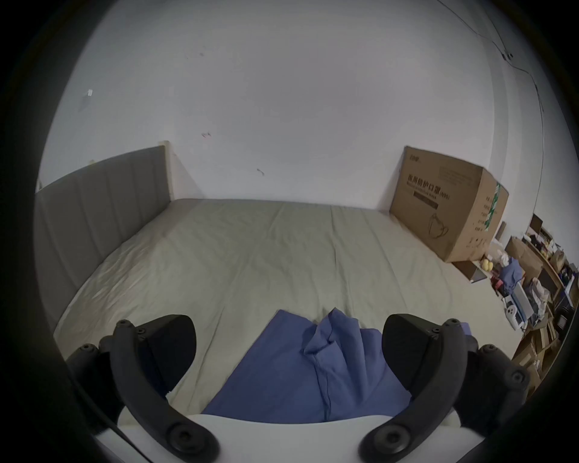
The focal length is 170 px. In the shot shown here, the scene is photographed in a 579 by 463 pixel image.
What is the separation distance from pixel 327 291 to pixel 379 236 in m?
0.469

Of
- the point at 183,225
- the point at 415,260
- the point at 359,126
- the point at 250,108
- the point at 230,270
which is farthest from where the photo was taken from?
the point at 359,126

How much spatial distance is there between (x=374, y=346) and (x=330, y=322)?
12.0 centimetres

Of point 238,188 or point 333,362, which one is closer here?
point 333,362

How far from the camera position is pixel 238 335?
30.6cm

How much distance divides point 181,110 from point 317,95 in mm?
790

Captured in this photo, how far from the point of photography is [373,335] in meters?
0.314

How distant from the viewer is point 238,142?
851mm

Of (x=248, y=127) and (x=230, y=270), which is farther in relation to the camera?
(x=248, y=127)

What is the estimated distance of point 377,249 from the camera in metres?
0.646

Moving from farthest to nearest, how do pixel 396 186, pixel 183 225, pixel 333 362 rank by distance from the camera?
1. pixel 396 186
2. pixel 183 225
3. pixel 333 362

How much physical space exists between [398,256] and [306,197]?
63.5 centimetres

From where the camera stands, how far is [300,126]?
2.721 ft

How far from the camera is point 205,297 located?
0.376 m

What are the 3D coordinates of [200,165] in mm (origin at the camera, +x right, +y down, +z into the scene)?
(-541, -398, 890)

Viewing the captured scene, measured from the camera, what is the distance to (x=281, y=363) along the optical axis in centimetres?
26.2

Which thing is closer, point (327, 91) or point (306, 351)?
point (306, 351)

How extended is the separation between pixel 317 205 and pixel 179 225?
0.766 m

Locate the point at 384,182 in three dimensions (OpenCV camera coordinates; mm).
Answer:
(645, -337, 1018)

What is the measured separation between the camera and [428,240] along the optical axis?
739mm

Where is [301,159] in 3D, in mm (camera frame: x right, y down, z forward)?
(64, -418, 925)

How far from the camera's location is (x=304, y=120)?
81.2cm

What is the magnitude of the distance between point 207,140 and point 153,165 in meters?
0.342
